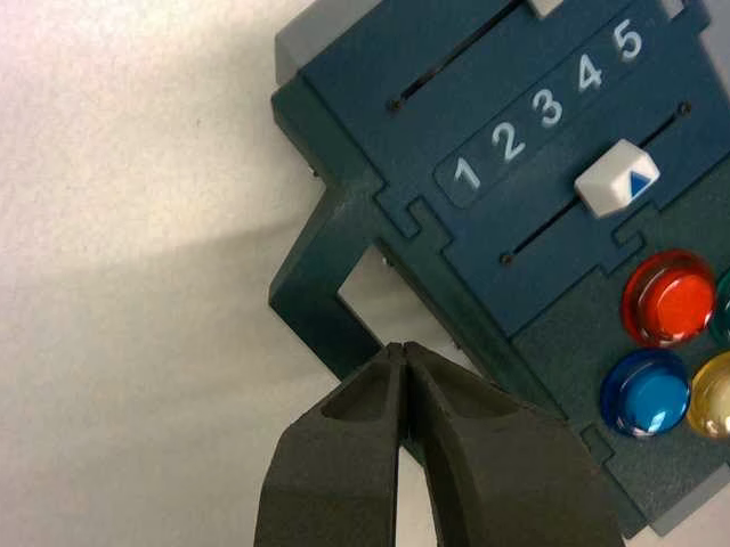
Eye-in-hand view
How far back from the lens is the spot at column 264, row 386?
Along the camera's viewing axis, the spot at column 264, row 386 is 0.237 metres out.
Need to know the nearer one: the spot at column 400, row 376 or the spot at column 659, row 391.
The spot at column 400, row 376 and the spot at column 659, row 391 differ in depth, and the closer of them is the spot at column 400, row 376.
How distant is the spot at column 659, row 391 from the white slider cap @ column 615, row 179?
The direct distance between the white slider cap @ column 615, row 179 and the spot at column 659, row 391 works out to 0.070 metres.
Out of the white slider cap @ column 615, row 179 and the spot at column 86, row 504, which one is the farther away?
Given the white slider cap @ column 615, row 179 and the spot at column 86, row 504, the farther one from the lens is the spot at column 86, row 504.
